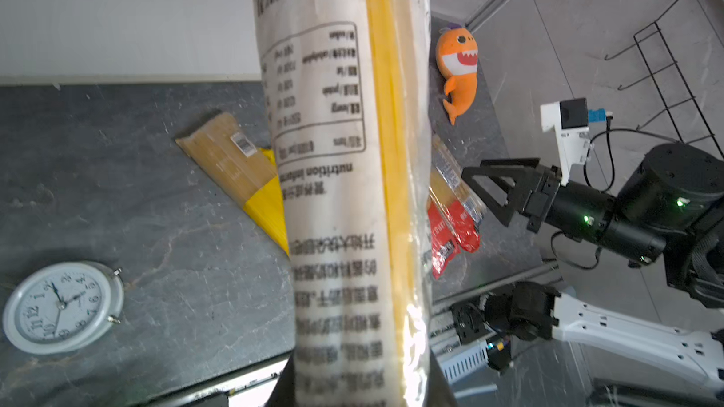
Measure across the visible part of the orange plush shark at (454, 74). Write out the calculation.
Actual size ~ 8.3 cm
Edges: (442, 74), (476, 74)
Size in the image = 476 - 442 = 34 px
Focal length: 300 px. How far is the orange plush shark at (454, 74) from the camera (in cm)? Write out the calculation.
Distance = focal length * actual size / size in the image = 300 * 8.3 / 34 = 73.2 cm
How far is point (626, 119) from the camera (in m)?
0.675
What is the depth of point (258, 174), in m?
0.456
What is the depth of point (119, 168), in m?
0.402
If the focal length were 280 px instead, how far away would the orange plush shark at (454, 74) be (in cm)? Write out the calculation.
Distance = focal length * actual size / size in the image = 280 * 8.3 / 34 = 68.4 cm
